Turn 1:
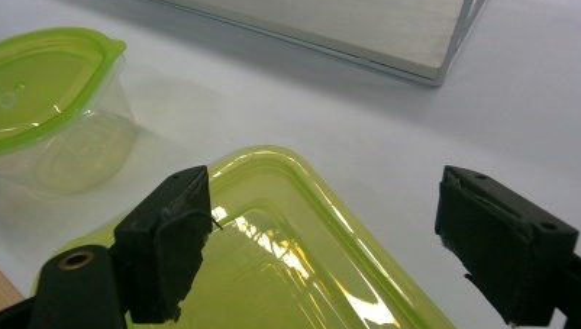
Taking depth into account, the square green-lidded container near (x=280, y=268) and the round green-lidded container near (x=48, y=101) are one hundred fifty-one millimetres apart.
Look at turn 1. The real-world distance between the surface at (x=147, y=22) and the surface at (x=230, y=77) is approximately one hundred thirty-eight millimetres.
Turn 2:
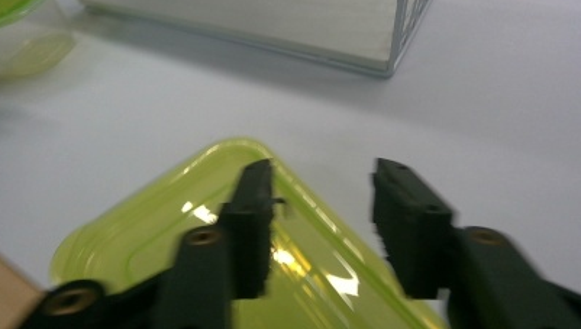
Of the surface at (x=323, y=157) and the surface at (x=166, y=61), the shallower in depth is the surface at (x=323, y=157).
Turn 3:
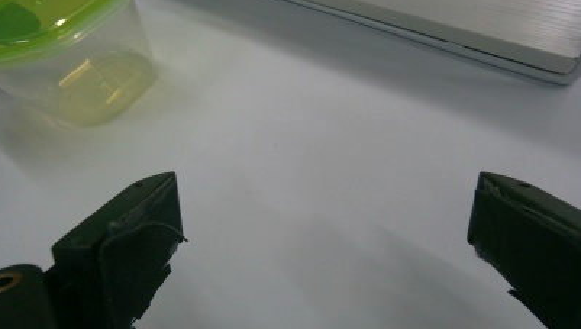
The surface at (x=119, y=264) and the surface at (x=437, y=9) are two hundred four millimetres apart.
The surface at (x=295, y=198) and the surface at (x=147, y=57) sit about one hundred fifty-six millimetres from each other.
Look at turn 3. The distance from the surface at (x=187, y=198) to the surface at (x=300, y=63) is one hundred eight millimetres.
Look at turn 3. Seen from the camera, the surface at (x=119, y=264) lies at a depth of sixty-four millimetres.
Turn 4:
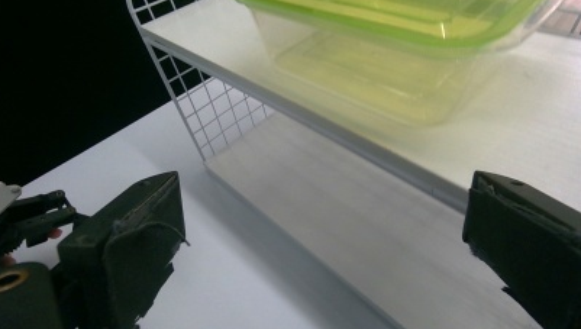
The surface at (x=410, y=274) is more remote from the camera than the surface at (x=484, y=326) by thirty-eight millimetres.
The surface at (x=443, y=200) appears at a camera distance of one hundred thirty-nine millimetres.
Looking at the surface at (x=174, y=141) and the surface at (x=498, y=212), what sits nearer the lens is the surface at (x=498, y=212).
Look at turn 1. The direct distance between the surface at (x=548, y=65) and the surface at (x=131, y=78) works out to three hundred twenty-four millimetres.
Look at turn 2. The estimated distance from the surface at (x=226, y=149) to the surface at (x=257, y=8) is one hundred sixty-nine millimetres.
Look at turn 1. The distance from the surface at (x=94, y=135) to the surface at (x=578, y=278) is two hundred sixty-eight millimetres.
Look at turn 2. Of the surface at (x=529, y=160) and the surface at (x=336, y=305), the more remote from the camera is the surface at (x=529, y=160).
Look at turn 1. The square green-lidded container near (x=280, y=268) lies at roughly one hundred sixty millimetres from the camera.
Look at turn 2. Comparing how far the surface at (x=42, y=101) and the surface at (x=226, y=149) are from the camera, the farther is the surface at (x=42, y=101).
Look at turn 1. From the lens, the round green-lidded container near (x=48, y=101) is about one hundred sixty-eight millimetres away.
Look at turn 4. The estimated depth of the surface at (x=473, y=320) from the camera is two hundred fifty-four millimetres.
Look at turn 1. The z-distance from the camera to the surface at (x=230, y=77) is two hundred fifty-four millimetres.
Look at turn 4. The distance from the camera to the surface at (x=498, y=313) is two hundred fifty-four millimetres.
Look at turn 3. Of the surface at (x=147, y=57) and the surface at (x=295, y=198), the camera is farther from the surface at (x=147, y=57).
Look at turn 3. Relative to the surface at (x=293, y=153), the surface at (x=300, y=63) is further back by thirty-eight millimetres.
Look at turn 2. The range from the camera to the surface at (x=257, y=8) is three hundred sixteen millimetres.
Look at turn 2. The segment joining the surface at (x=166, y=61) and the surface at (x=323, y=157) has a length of one hundred ninety-six millimetres.
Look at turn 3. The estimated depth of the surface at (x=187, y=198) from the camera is one hundred fifty-five millimetres.
